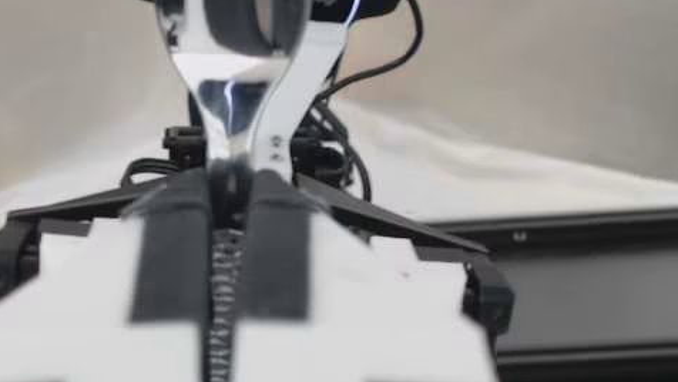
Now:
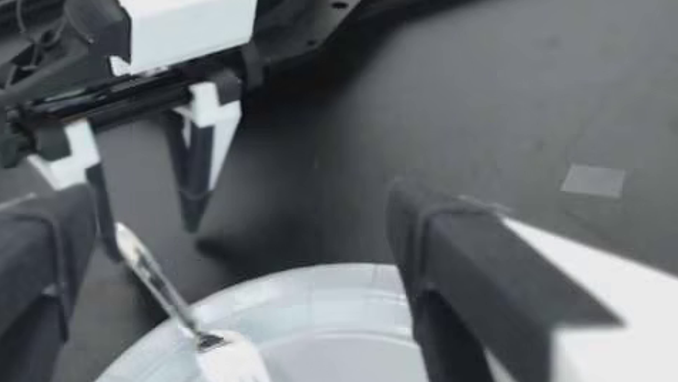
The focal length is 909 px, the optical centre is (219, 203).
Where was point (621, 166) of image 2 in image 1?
out of view
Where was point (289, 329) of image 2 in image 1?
out of view
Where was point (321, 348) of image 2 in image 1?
out of view
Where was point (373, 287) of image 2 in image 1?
out of view
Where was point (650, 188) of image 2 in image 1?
out of view
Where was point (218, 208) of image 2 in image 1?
out of view
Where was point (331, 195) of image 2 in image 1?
out of view
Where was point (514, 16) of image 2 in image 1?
out of view
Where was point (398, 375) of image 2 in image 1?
out of view
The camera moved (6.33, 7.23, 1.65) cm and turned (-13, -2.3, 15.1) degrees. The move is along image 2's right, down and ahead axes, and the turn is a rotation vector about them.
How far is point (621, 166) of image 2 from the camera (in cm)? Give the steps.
Match in image 1: out of view, so can't triangulate
Depth by eye ≈ 45.7 cm
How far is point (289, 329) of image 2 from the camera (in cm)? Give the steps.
Match in image 1: out of view, so can't triangulate
Depth by eye ≈ 43.4 cm
